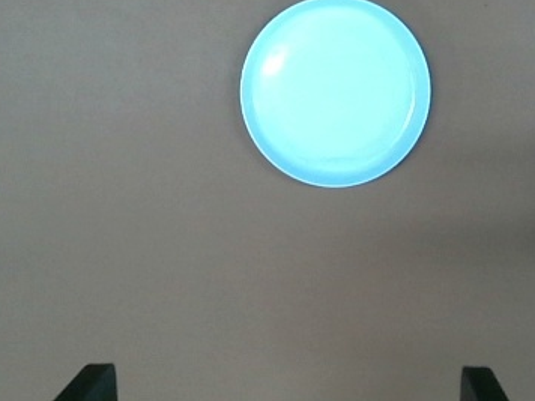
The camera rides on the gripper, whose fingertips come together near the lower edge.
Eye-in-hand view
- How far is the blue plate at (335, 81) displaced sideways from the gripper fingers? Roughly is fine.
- 2cm to the right.
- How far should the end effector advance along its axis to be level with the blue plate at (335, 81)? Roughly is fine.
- 43cm.
